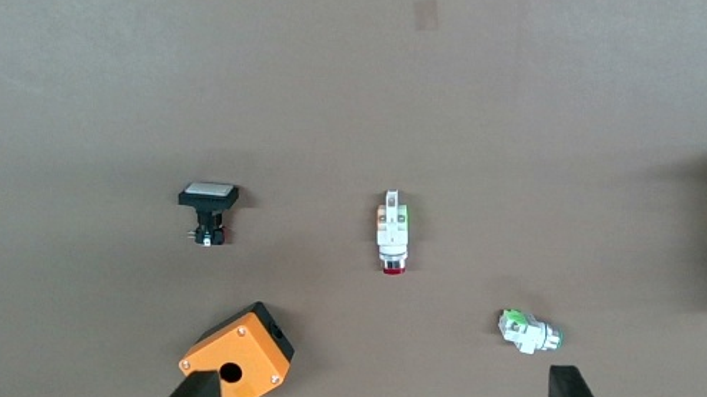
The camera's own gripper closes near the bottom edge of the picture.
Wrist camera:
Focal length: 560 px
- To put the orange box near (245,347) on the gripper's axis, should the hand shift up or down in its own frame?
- Down
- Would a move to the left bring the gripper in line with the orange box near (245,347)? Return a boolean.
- True
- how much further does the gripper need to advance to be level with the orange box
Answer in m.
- Approximately 0.355 m
